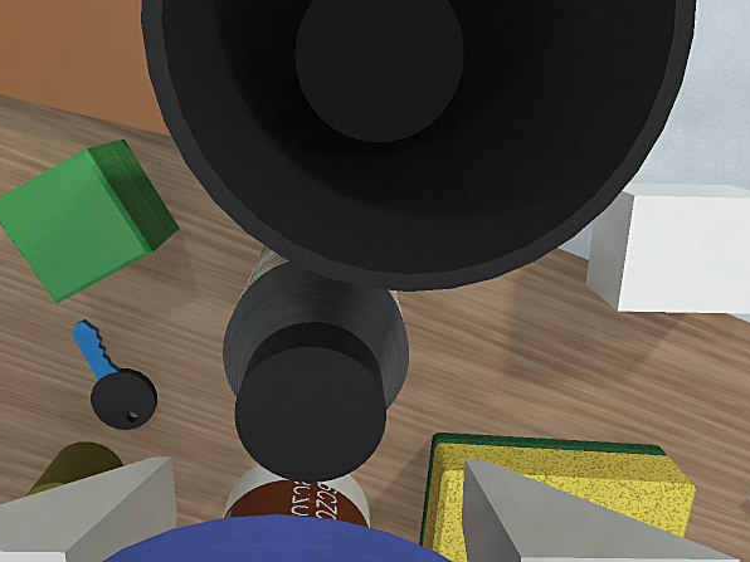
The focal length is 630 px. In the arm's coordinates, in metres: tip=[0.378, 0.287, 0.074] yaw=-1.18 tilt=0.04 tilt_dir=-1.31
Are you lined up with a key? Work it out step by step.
Key: at (115, 384)
Spot straight below the gripper: (326, 339)
Gap right in the picture ≈ -0.073 m
Gap up in the picture ≈ -0.015 m
Picture right, in the arm's axes = (cos(yaw), sin(yaw)) = (cos(-1.18), sin(-1.18)) = (0.381, -0.925)
Picture up, in the arm's axes = (-sin(yaw), cos(yaw)) = (0.925, 0.381)
Move = gap right × picture right + gap up × picture up = -0.073 × (0.381, -0.925) + (-0.015) × (0.925, 0.381) = (-0.042, 0.062) m
Target = tip + move = (0.378, 0.287) + (-0.042, 0.062) = (0.336, 0.349) m
Length of the move = √((-0.042)² + 0.062²) = 0.075 m
Lined up (within 0.02 m)? 0.075 ≥ 0.02, so no
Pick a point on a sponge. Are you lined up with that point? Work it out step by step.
Sponge: at (561, 465)
Spot straight below the gripper: (326, 339)
Gap right in the picture ≈ 0.080 m
Gap up in the picture ≈ -0.039 m
Picture right, in the arm's axes = (cos(yaw), sin(yaw)) = (cos(-1.18), sin(-1.18)) = (0.381, -0.925)
Picture up, in the arm's axes = (-sin(yaw), cos(yaw)) = (0.925, 0.381)
Move = gap right × picture right + gap up × picture up = 0.080 × (0.381, -0.925) + (-0.039) × (0.925, 0.381) = (-0.006, -0.089) m
Target = tip + move = (0.378, 0.287) + (-0.006, -0.089) = (0.372, 0.198) m
Length of the move = √((-0.006)² + (-0.089)²) = 0.089 m
Lined up (within 0.02 m)? 0.089 ≥ 0.02, so no
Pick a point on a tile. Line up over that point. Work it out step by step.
Tile: at (43, 34)
Spot straight below the gripper: (326, 339)
Gap right in the picture ≈ -0.081 m
Gap up in the picture ≈ 0.099 m
Picture right, in the arm's axes = (cos(yaw), sin(yaw)) = (cos(-1.18), sin(-1.18)) = (0.381, -0.925)
Picture up, in the arm's axes = (-sin(yaw), cos(yaw)) = (0.925, 0.381)
Move = gap right × picture right + gap up × picture up = -0.081 × (0.381, -0.925) + 0.099 × (0.925, 0.381) = (0.061, 0.113) m
Target = tip + move = (0.378, 0.287) + (0.061, 0.113) = (0.439, 0.400) m
Length of the move = √(0.061² + 0.113²) = 0.128 m
Lined up before the move (within 0.02 m)? 0.128 ≥ 0.02, so no
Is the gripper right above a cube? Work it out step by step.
Cube: at (84, 219)
Spot straight below the gripper: (326, 339)
Gap right in the picture ≈ -0.065 m
Gap up in the picture ≈ 0.050 m
Picture right, in the arm's axes = (cos(yaw), sin(yaw)) = (cos(-1.18), sin(-1.18)) = (0.381, -0.925)
Picture up, in the arm's axes = (-sin(yaw), cos(yaw)) = (0.925, 0.381)
Move = gap right × picture right + gap up × picture up = -0.065 × (0.381, -0.925) + 0.050 × (0.925, 0.381) = (0.021, 0.079) m
Target = tip + move = (0.378, 0.287) + (0.021, 0.079) = (0.399, 0.366) m
Length of the move = √(0.021² + 0.079²) = 0.082 m
Lined up (within 0.02 m)? 0.082 ≥ 0.02, so no
